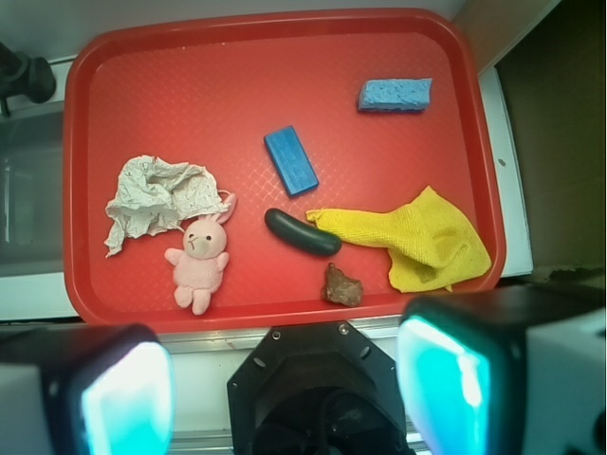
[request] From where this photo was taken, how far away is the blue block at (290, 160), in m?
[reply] roughly 0.279 m
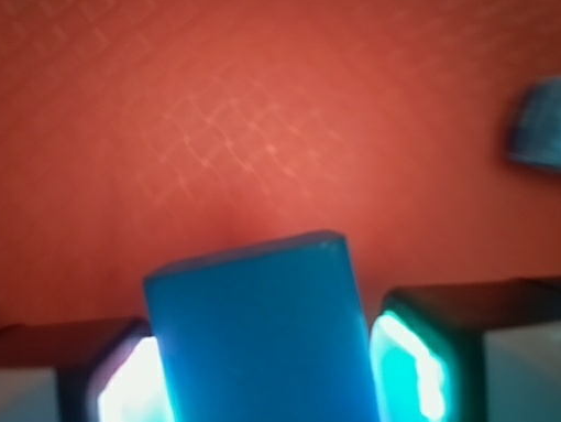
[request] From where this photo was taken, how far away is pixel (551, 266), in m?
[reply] roughly 0.115 m
